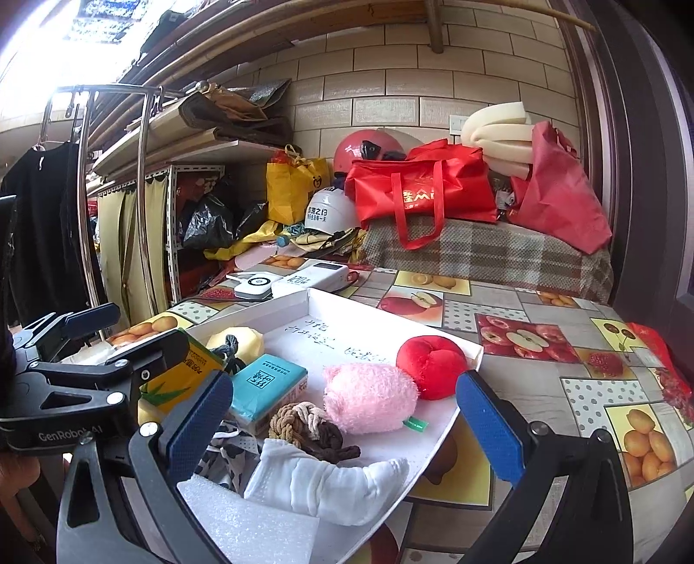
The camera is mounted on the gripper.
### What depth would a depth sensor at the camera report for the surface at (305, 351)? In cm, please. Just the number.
29.6

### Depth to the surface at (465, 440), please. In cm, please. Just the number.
18.0

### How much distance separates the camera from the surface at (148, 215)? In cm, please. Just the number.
86.5

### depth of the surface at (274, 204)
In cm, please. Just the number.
88.3

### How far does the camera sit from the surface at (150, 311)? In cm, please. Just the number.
76.3

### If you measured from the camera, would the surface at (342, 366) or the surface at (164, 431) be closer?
surface at (164, 431)

